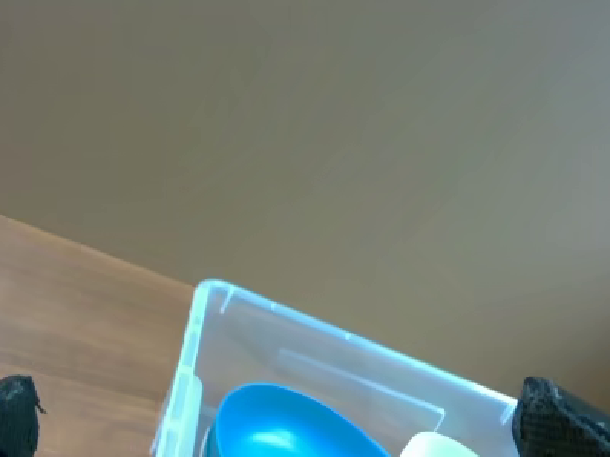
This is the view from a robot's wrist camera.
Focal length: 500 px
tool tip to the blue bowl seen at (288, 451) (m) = 0.394
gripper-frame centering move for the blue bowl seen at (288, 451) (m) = right 0.009, down 0.310
